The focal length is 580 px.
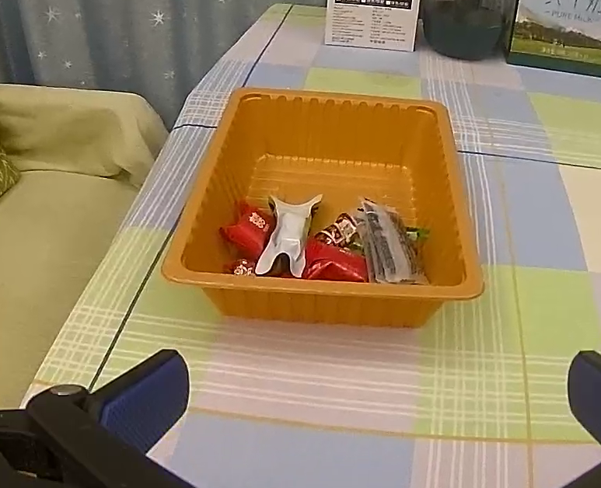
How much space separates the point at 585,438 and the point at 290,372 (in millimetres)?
213

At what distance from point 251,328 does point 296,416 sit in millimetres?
83

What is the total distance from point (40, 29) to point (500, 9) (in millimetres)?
960

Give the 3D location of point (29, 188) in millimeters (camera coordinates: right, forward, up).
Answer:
(-568, 1118, 108)

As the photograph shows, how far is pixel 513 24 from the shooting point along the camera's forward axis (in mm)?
762

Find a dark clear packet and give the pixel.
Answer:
[389,254]

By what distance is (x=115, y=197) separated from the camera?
109.7cm

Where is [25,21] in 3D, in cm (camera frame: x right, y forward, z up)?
(-62.6, 112.1, 47.6)

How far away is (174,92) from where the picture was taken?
46.83 inches

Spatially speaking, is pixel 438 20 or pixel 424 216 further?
pixel 438 20

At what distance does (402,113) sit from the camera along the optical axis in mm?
563

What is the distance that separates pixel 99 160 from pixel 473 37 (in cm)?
76.9

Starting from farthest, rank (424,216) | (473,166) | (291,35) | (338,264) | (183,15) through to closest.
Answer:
(183,15) > (291,35) > (473,166) > (424,216) > (338,264)

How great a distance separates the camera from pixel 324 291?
0.374m

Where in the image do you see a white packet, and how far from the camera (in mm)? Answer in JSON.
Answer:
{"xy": [284, 245], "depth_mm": 463}

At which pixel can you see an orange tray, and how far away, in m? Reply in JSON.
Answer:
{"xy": [333, 110], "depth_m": 0.571}

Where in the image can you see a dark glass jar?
(468, 1)

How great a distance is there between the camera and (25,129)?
1.130 metres

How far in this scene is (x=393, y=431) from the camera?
0.368 meters

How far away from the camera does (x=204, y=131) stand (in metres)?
0.640

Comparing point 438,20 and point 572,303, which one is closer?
point 572,303
